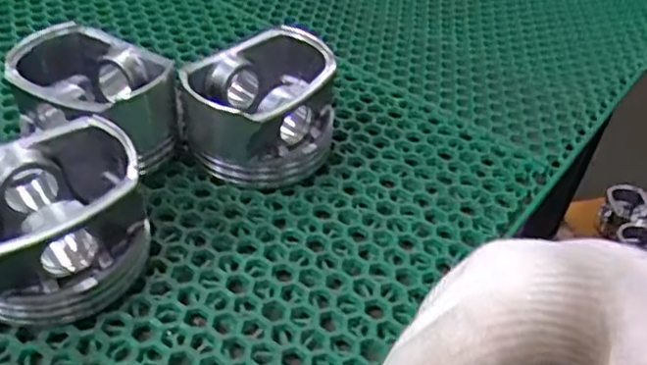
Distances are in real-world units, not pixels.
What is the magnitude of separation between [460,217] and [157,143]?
15.4cm

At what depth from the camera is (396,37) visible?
1.494 ft

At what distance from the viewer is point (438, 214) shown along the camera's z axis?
1.052 feet

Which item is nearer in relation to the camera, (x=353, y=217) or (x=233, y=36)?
(x=353, y=217)

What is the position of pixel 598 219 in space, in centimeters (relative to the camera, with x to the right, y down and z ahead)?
(40.1, 5.4, 94.5)

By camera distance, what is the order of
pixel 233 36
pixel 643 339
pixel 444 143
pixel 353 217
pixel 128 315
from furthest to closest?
pixel 233 36
pixel 444 143
pixel 353 217
pixel 128 315
pixel 643 339

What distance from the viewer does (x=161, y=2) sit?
17.98 inches

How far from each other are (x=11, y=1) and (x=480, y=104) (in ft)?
1.04

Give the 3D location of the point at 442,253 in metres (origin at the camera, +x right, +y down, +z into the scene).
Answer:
(0.055, 0.033, 0.301)

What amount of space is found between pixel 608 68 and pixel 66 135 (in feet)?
1.23

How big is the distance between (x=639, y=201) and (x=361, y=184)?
0.77 metres

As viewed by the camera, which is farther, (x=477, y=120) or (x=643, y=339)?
(x=477, y=120)

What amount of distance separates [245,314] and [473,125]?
0.19 m

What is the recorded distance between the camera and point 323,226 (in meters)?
0.31

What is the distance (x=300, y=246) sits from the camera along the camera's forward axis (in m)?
0.30

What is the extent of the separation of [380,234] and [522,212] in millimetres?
79

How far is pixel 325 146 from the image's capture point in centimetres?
34.4

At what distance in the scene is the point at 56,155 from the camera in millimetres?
271

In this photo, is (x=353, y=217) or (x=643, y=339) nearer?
(x=643, y=339)

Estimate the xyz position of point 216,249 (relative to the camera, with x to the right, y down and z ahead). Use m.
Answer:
(-0.048, 0.030, 0.290)

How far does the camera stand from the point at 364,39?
450mm

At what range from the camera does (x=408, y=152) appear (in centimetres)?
35.6

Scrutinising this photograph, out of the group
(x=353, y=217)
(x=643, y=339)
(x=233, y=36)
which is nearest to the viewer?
(x=643, y=339)
